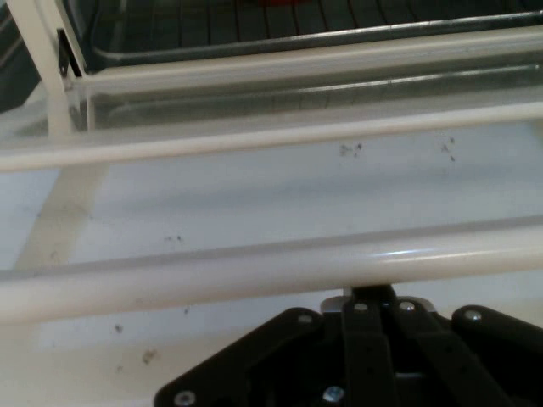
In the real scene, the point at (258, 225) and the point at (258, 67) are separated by 11.1 centimetres, point to point.
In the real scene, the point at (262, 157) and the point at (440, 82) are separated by 14.1 centimetres, point to point.
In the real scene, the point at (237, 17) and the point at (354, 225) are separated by 19.0 centimetres, point to point.
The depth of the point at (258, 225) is 34.8 centimetres.
